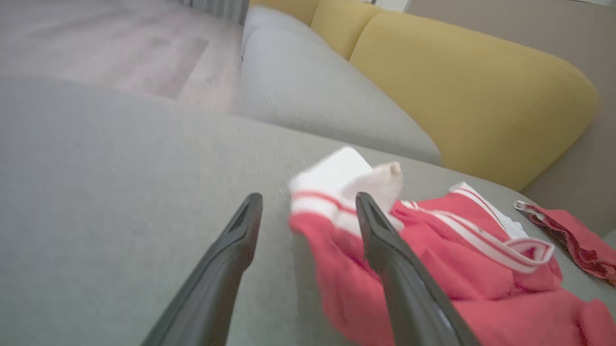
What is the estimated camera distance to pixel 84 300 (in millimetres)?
112

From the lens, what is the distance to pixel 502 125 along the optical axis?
602 millimetres

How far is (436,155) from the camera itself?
67.8 cm

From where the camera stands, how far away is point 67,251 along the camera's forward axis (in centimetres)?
12.4

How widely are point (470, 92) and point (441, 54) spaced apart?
227 mm

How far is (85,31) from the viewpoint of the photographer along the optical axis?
121.7cm

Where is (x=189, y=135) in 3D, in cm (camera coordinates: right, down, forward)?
(-12.4, -5.1, 24.5)

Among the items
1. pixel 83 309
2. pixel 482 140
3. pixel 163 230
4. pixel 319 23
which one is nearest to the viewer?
pixel 83 309

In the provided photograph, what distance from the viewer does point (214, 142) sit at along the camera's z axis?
0.25 meters

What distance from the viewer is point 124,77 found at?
39.53 inches

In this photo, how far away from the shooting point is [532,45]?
0.80 meters

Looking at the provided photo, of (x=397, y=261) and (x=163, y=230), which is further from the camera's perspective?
(x=163, y=230)

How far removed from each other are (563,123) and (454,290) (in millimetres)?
747

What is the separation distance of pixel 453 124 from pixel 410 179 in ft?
1.70

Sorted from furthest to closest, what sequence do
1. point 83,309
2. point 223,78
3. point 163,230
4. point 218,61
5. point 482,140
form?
point 218,61, point 223,78, point 482,140, point 163,230, point 83,309

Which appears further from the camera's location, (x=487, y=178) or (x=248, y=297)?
(x=487, y=178)

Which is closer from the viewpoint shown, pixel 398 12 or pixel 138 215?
pixel 138 215

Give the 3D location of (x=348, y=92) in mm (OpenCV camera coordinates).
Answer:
(118, -266, 680)

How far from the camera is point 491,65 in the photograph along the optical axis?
2.132 ft

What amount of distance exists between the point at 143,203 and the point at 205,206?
0.133ft

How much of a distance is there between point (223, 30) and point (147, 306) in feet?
9.32

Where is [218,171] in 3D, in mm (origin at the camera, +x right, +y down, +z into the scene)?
(-81, -10, 213)

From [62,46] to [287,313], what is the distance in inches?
62.81
